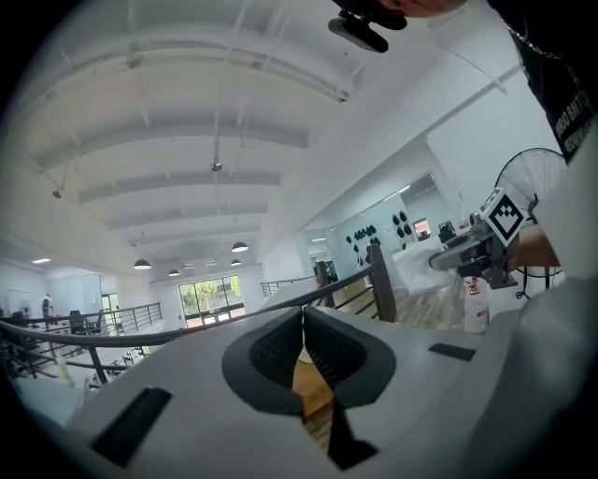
| depth separation the spot at pixel x=317, y=195 to the spot at pixel x=289, y=266 | 1.52 meters |
| depth to the spot at pixel x=269, y=183 | 3.35 meters |
| Distance (the spot at pixel x=301, y=240, the spot at pixel x=317, y=195) | 1.55 meters |
